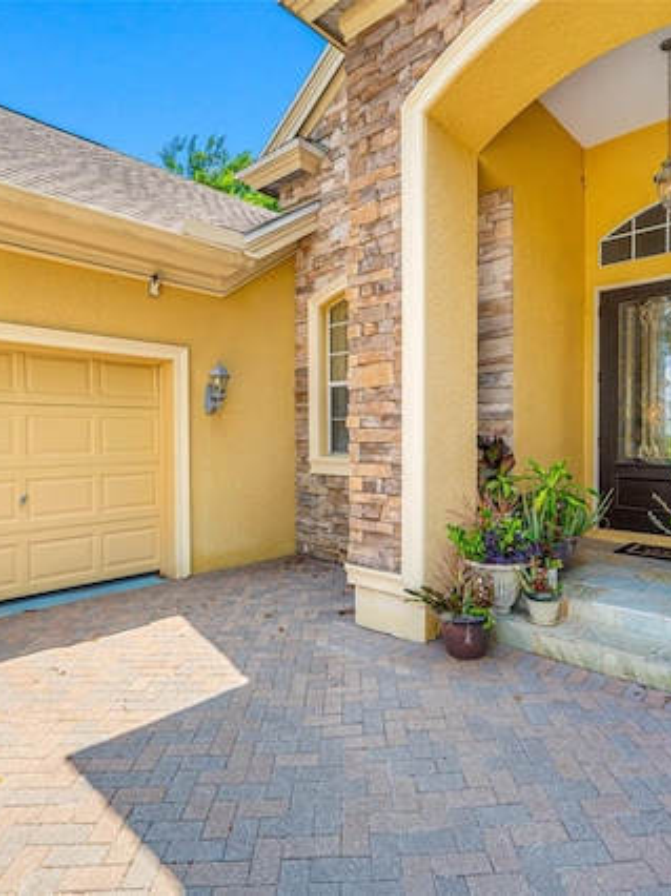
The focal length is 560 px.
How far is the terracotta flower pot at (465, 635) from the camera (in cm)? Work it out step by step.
Opposite edges: (440, 634), (490, 634)
Physical span ≈ 30.7 cm
Apparent span = 490 - 440 = 50 px
Depth = focal length * physical span / apparent span = 560 * 30.7 / 50 = 343.8 cm
